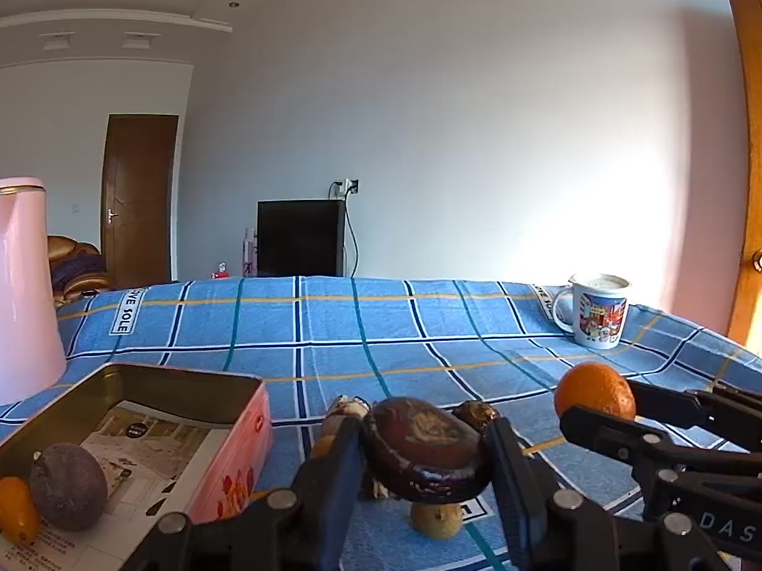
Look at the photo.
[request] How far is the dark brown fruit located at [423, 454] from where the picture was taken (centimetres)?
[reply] Roughly 10.1 cm.
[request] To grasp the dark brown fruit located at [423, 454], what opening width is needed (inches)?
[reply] Roughly 1.6 in.
